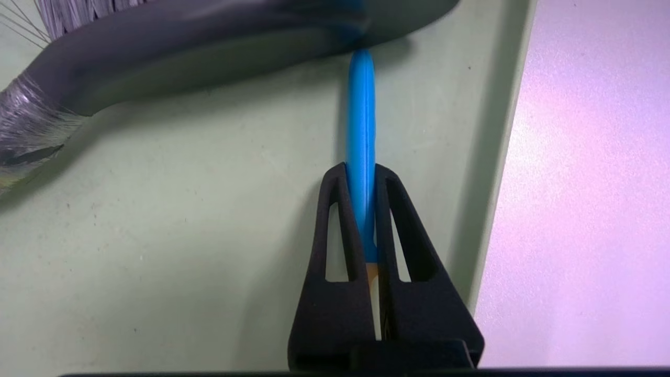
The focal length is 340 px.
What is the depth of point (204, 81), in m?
0.14
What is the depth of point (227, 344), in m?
0.14
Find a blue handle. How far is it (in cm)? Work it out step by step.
Position in the image: (361, 120)
Edges: (346, 168), (375, 167)
Size in pixels = √((375 - 346)² + (168 - 167)²) = 29 px
Physical size ≈ 1.0 cm
Depth = focal length × physical size / size in pixels = 340 × 1.0 / 29 = 11.7 cm
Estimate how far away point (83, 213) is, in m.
0.14
